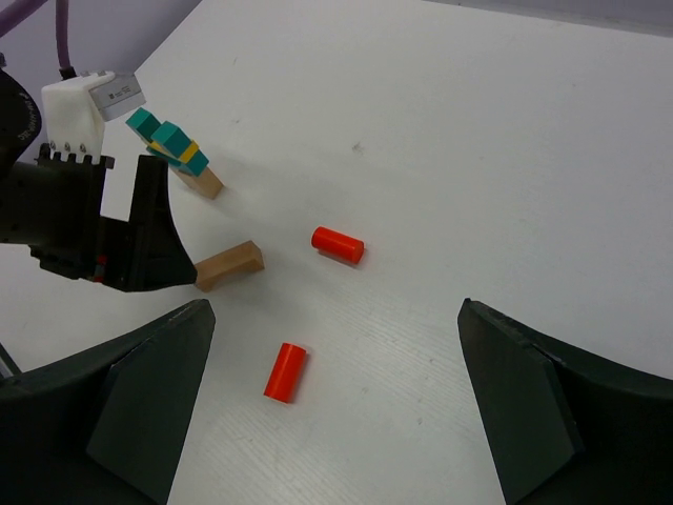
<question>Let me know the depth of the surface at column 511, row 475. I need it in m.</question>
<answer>0.103 m.</answer>
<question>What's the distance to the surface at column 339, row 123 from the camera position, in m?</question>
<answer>0.515 m.</answer>
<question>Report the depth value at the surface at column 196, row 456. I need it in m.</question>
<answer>0.379 m.</answer>
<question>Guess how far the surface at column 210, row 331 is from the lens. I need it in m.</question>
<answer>0.150 m.</answer>
